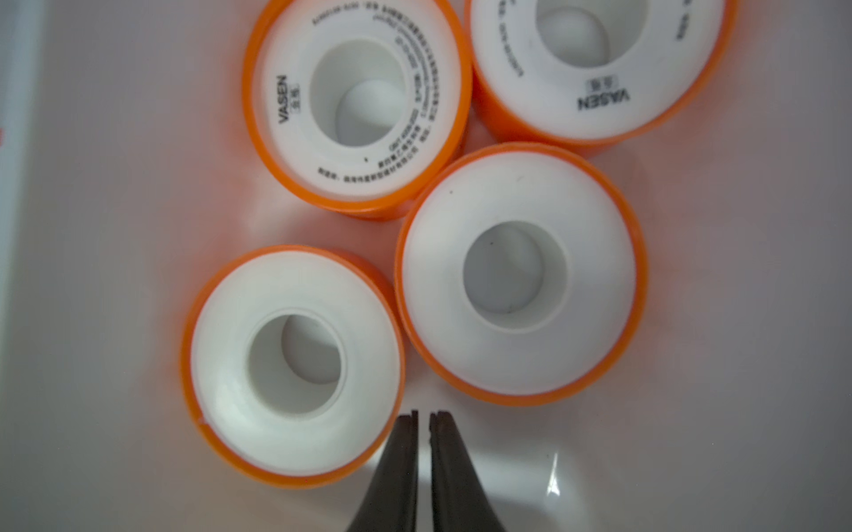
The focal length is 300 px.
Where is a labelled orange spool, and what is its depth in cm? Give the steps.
Pixel: (326, 52)
Endpoints: (243, 110), (468, 110)
Span in the image = 468 - 243 = 225 px
Actual span ≈ 7.0 cm
Distance from the camera = focal length × actual span / span in the image = 300 × 7.0 / 225 = 9.3 cm
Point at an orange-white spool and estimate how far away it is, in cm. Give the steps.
Pixel: (587, 71)
Endpoints: (474, 77), (710, 77)
Span in the image = 710 - 474 = 236 px
Actual span ≈ 6.4 cm
Distance from the camera = focal length × actual span / span in the image = 300 × 6.4 / 236 = 8.1 cm
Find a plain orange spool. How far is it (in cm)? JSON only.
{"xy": [291, 483], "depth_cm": 9.3}
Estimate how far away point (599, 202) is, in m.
0.086
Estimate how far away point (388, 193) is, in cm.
9.2
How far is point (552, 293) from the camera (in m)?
0.095
